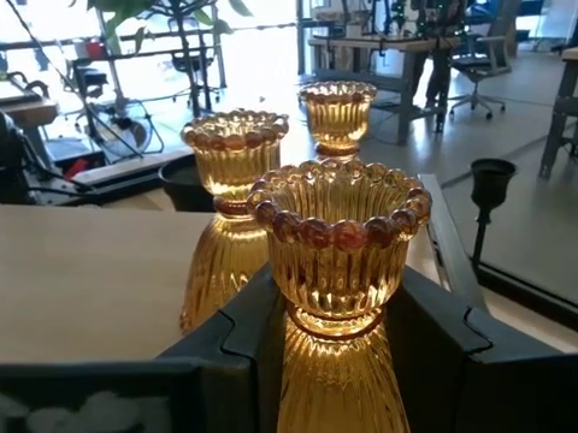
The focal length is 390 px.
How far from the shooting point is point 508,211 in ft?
7.804

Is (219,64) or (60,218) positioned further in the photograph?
(219,64)

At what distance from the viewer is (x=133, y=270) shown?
22.8cm

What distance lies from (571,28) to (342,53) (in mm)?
2582

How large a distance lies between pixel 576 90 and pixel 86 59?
4.190 metres

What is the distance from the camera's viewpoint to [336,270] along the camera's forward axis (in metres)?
0.075

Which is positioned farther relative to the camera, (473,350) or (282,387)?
(282,387)

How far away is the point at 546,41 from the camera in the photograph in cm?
426.2

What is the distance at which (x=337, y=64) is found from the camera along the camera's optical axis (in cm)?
372.8

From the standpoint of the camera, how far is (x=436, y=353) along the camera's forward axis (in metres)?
0.070

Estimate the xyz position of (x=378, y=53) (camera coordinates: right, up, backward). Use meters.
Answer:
(0.788, 1.432, -3.415)

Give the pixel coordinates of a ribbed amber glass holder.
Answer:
(338,260)

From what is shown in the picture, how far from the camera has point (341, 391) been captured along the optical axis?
0.088 m

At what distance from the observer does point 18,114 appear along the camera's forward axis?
1.397m

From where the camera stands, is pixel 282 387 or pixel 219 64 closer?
pixel 282 387

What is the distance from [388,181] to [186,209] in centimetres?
41.2

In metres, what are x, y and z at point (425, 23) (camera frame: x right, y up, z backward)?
(1.219, 1.724, -3.443)

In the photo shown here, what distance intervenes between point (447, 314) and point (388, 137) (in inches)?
150.89
